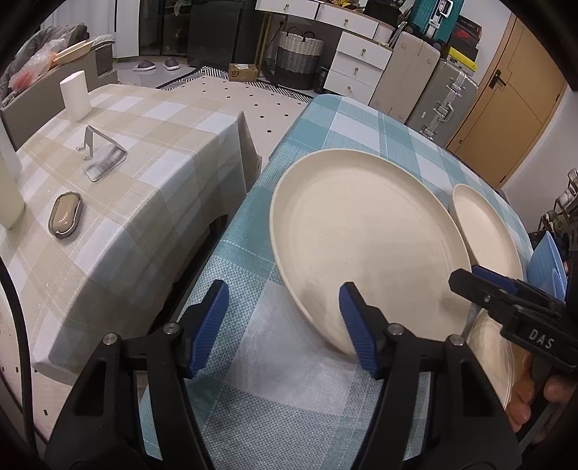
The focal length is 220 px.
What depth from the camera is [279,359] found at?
0.138 metres

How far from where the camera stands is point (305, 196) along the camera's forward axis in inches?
8.42

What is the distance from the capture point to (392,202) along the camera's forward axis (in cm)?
24.4

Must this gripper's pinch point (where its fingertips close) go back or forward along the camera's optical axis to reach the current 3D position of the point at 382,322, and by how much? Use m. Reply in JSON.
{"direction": "back", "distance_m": 0.053}

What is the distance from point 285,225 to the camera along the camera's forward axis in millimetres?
184

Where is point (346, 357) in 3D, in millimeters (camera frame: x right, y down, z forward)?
(50, 102, 147)

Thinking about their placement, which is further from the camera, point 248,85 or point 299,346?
point 248,85

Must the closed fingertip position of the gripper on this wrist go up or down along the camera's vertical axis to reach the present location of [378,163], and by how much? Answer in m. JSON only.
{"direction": "up", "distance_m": 0.114}

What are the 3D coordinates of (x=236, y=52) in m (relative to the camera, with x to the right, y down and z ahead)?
(-0.435, -1.632, 1.576)

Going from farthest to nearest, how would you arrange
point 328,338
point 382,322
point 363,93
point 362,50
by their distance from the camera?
point 363,93 → point 362,50 → point 328,338 → point 382,322

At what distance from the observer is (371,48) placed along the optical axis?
1218mm

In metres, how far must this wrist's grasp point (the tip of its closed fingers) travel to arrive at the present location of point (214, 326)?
0.051

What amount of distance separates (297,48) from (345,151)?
1866 mm

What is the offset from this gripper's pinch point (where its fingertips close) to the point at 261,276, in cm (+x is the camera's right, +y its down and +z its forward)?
(-1.7, 0.5, 4.2)

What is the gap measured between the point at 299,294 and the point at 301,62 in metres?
2.047

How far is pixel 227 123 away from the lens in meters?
0.463

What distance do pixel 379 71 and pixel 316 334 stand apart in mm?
1948

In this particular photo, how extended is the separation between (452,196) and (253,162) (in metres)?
0.541

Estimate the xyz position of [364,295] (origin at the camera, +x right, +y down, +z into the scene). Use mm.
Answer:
(69, 58, 174)

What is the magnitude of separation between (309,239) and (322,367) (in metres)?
0.107

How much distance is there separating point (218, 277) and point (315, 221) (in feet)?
0.327

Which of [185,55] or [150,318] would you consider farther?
[185,55]

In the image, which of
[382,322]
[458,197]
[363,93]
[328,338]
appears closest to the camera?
[382,322]

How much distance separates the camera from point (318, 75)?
5.696 feet

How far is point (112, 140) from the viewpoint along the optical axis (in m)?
0.327

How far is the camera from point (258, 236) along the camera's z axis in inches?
7.57
